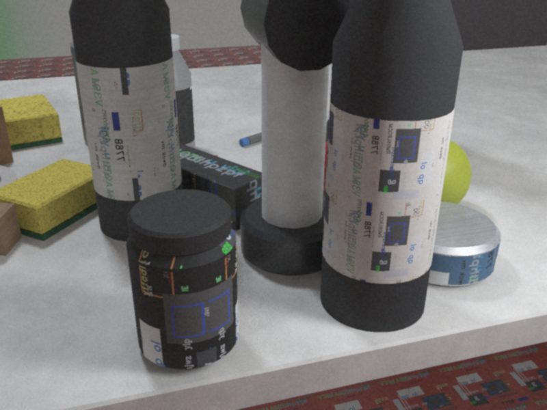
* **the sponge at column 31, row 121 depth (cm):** 69.2
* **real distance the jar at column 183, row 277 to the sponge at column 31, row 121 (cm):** 45.4
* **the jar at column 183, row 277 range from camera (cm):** 32.9
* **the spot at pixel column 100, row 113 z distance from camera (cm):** 45.7
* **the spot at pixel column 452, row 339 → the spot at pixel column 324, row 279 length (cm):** 9.7
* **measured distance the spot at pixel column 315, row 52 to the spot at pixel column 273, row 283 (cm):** 17.5
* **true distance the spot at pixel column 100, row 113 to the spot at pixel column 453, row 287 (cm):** 30.3
